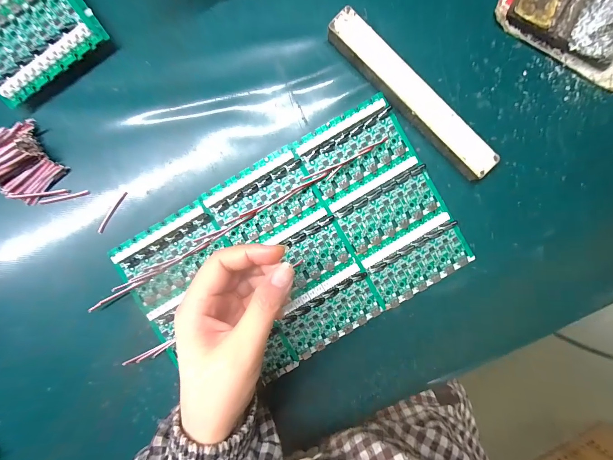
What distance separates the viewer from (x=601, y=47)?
258 mm

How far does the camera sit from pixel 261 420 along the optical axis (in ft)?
0.768

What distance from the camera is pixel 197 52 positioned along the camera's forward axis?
10.42 inches

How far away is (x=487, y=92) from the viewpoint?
0.903ft

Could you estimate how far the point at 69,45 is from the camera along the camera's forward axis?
0.240m

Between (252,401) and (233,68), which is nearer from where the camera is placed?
(252,401)

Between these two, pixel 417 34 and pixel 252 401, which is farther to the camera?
pixel 417 34

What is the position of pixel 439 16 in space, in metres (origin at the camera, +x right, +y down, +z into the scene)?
(0.131, -0.212, 0.274)

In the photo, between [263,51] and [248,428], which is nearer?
[248,428]

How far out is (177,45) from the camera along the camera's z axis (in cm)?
26.3

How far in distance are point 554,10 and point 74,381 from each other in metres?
0.584

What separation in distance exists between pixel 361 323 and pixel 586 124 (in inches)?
11.81

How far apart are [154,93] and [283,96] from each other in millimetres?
124

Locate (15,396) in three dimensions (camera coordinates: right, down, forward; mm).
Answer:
(-285, 163, 271)

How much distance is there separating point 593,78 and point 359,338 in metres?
0.347

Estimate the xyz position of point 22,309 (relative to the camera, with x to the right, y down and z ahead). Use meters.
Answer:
(-0.291, 0.081, 0.285)

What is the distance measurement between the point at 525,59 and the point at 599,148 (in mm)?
118

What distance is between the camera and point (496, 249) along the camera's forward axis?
28.0cm

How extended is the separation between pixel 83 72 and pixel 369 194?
29.1 cm

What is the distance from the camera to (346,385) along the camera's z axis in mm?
278

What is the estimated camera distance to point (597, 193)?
0.935ft
